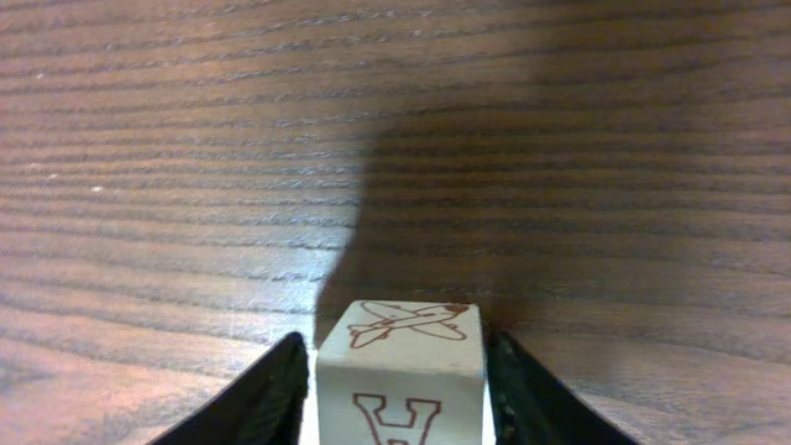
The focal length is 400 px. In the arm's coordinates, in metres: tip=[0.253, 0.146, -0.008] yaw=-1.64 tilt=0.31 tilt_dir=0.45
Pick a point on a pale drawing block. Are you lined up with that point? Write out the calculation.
Pale drawing block: at (399, 364)
Going straight down, the gripper lands at: (391, 368)
Offset right in the picture ≈ 0.006 m
Offset up in the picture ≈ 0.013 m
Picture right, in the arm's axes = (cos(yaw), sin(yaw)) = (cos(-1.64), sin(-1.64)) = (-0.069, -0.998)
Picture up, in the arm's axes = (-sin(yaw), cos(yaw)) = (0.998, -0.069)
Move = offset right × picture right + offset up × picture up = 0.006 × (-0.069, -0.998) + 0.013 × (0.998, -0.069) = (0.013, -0.007) m
New position = tip + move = (0.253, 0.146) + (0.013, -0.007) = (0.266, 0.139) m
Distance to move = √(0.013² + (-0.007)²) = 0.015 m
Lined up (within 0.02 m)? 0.015 < 0.02, so yes
